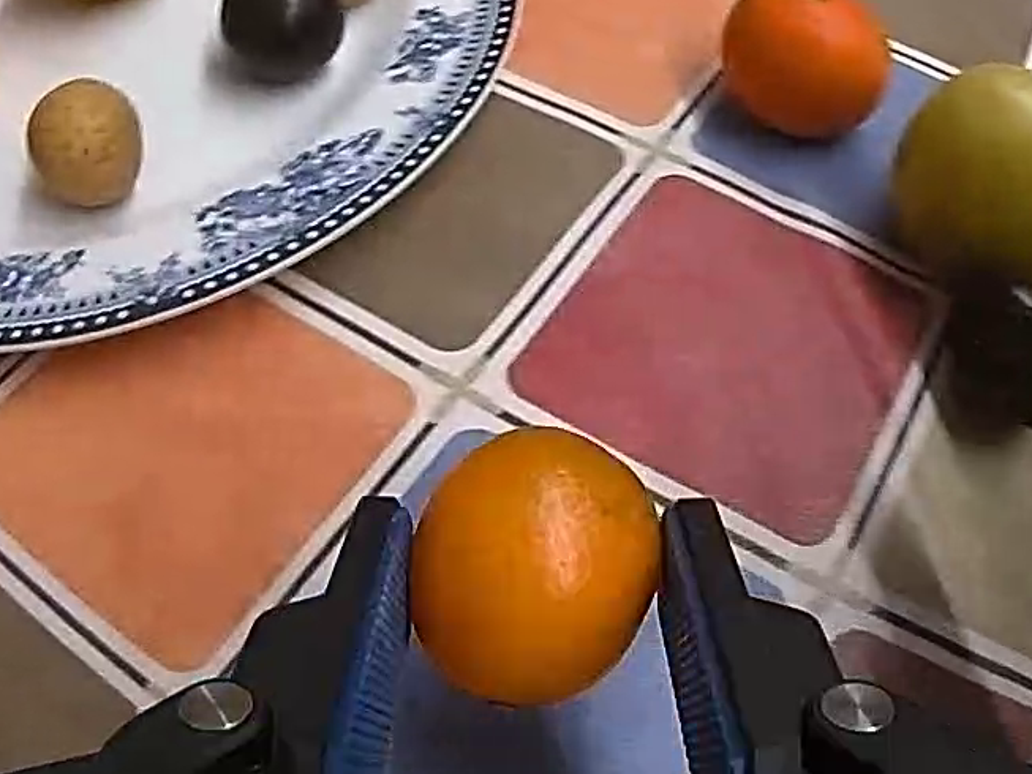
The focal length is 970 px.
For the orange at (541, 536), is its width over 0.5in? (Y/N)
Y
Measure how far the dark fruit at (277, 8) and the yellow-green fruit at (998, 180) are from each other. (Unit: inches)
6.2
Find the distance between the orange at (541, 536) and the camera. (Unit: inches)
4.2
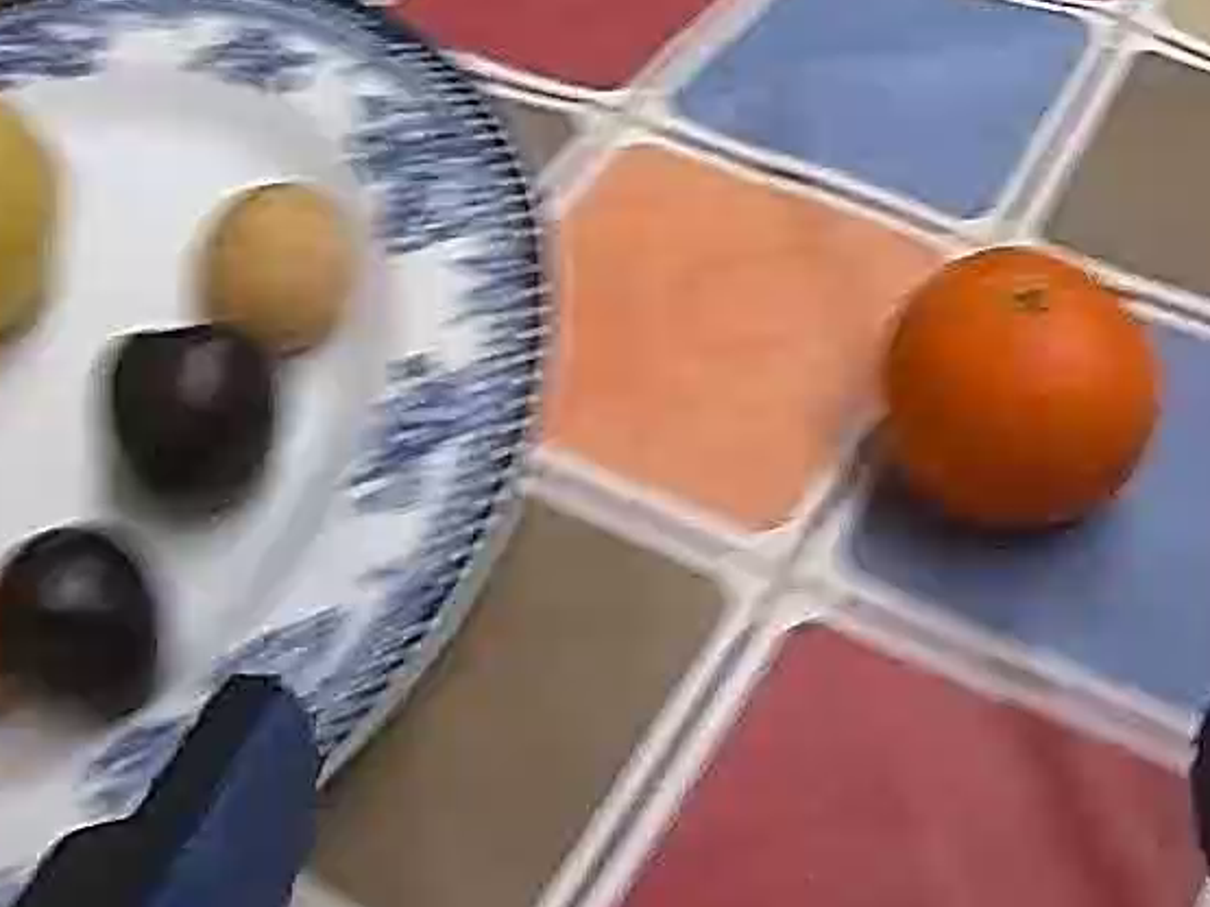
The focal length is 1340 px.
Measure how far the blue-and-white plate at (171, 94) and the orange at (1017, 380) are from each other. (Unit: inches)
7.1
Find the distance between the orange at (1017, 380) and the camera. (Unit: inches)
7.0
